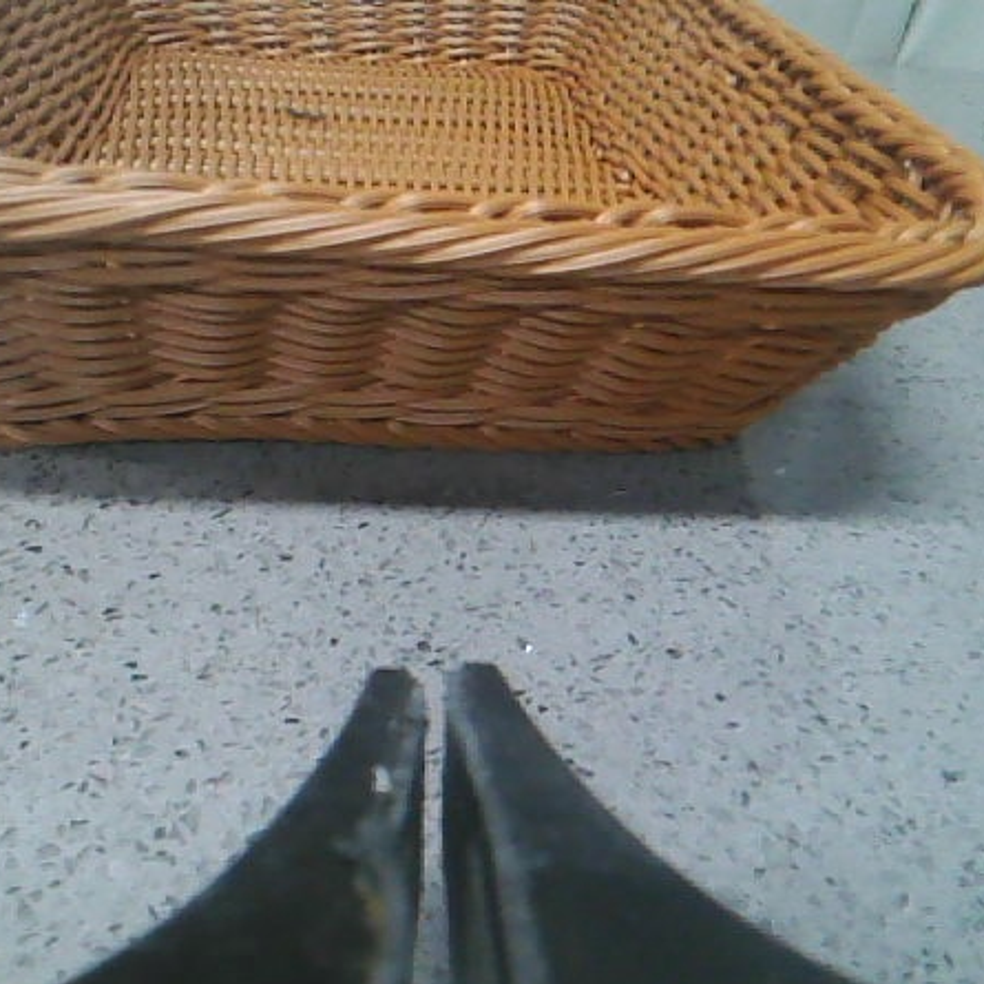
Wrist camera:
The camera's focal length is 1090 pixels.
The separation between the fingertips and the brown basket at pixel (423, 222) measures 9.4 centimetres.
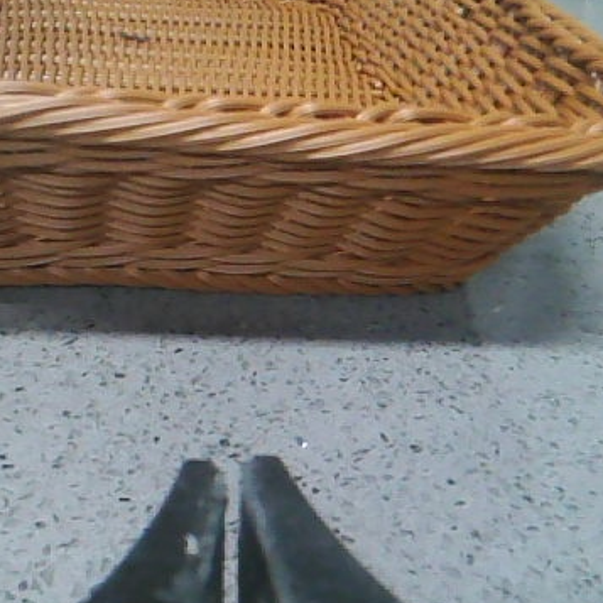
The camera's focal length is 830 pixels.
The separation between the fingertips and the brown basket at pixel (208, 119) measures 9.4 centimetres.
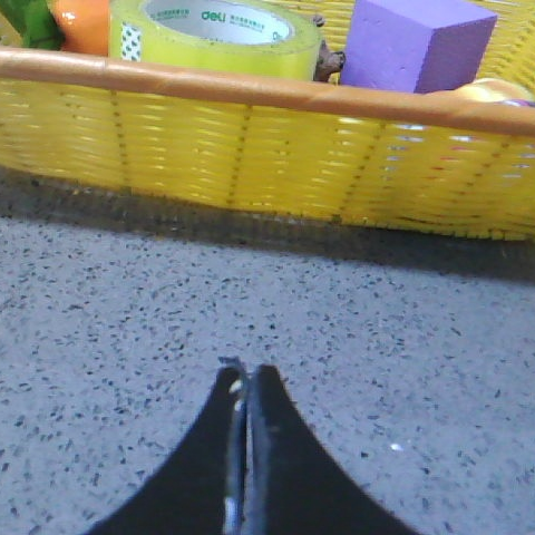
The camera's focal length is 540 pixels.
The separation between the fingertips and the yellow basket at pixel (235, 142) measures 10.5 centimetres.
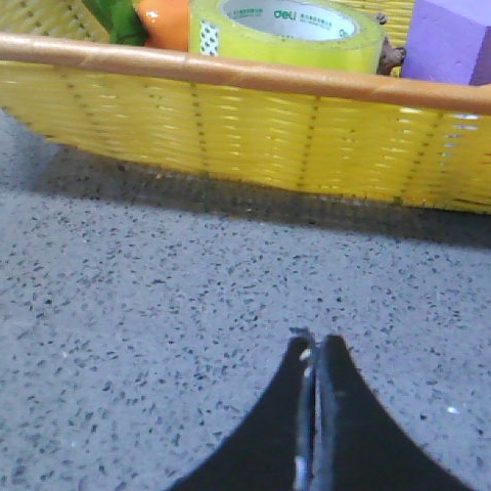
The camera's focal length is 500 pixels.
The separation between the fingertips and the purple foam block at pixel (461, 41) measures 26.6 centimetres.
